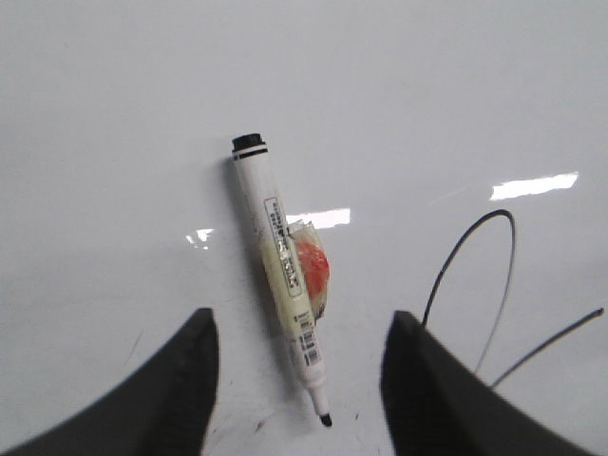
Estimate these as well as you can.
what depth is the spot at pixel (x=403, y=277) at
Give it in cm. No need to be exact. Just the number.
25
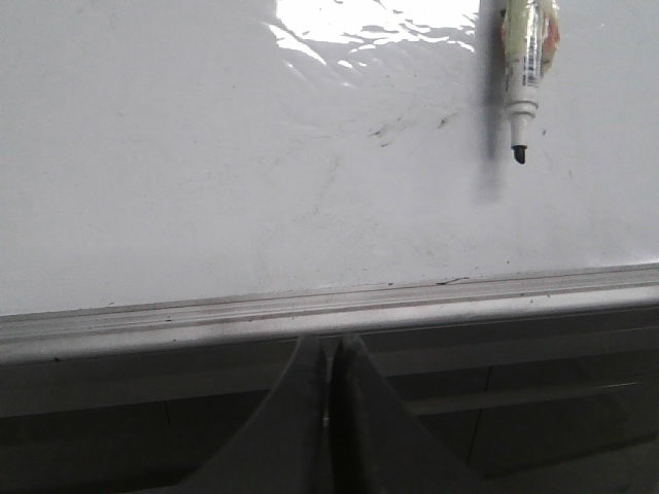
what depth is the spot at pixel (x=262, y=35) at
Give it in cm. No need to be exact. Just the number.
24
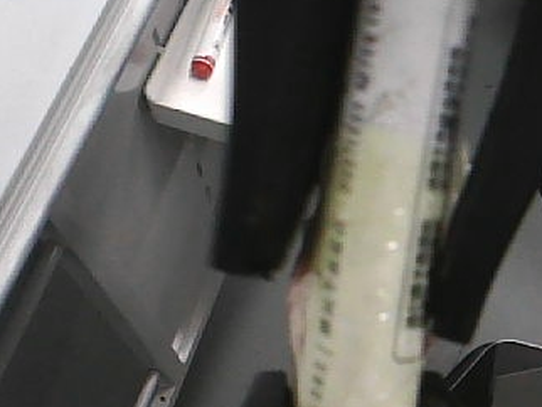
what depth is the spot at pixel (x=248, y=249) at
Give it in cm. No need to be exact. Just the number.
10
